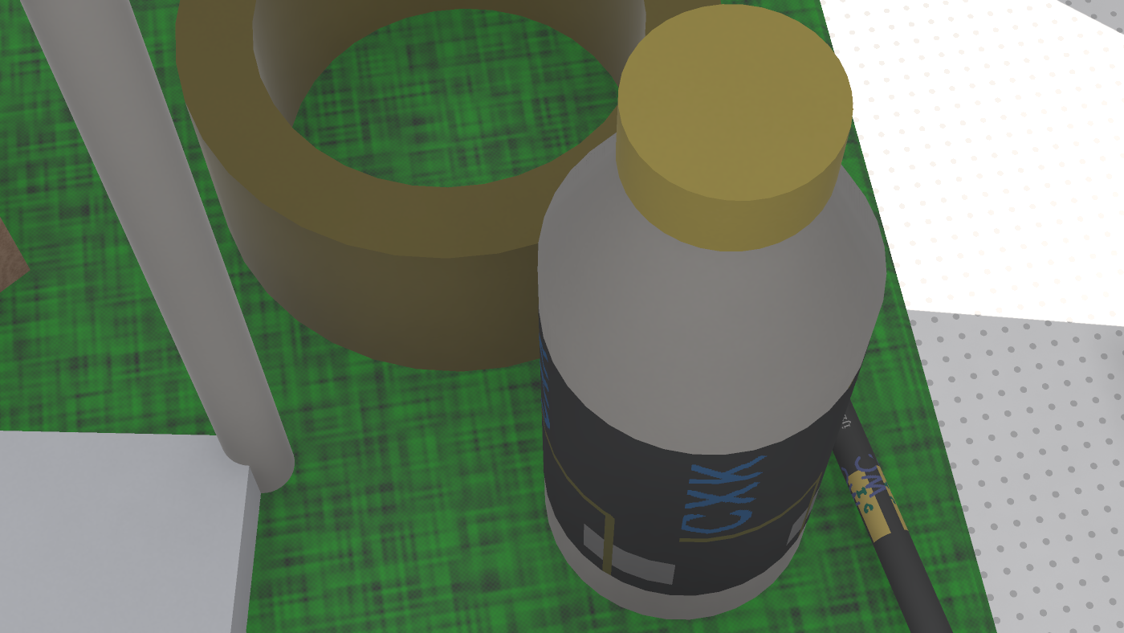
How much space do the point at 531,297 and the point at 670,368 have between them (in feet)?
0.305

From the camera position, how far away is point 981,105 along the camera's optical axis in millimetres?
1222

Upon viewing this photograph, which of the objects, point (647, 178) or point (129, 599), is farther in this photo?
point (129, 599)

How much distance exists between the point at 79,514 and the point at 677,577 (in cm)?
11.3

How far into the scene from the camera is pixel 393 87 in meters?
0.393

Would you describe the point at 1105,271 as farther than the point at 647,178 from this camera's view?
Yes

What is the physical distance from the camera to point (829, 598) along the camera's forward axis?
0.340 m

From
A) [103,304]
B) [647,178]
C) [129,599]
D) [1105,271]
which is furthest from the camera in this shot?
[1105,271]

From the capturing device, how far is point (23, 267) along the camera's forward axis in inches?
14.57

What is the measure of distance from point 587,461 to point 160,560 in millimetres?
92

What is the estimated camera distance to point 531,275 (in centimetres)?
33.0

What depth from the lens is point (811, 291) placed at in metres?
0.243

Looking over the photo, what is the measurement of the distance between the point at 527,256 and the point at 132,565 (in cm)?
9.3

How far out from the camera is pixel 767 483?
0.280 metres

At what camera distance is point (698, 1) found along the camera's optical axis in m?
0.344

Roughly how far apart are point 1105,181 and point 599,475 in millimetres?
982

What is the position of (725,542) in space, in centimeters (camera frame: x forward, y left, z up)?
(30.0, -2.8, -3.8)

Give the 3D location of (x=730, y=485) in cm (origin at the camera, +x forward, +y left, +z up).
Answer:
(27.6, -2.6, -2.6)

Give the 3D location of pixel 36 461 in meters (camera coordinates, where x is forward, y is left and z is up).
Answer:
(0.337, 0.100, -0.028)

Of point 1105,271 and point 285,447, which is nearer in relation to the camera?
point 285,447

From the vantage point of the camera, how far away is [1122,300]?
1153mm

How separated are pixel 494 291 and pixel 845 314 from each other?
97 millimetres

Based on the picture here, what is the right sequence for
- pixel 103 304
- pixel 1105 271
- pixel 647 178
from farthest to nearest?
pixel 1105 271
pixel 103 304
pixel 647 178
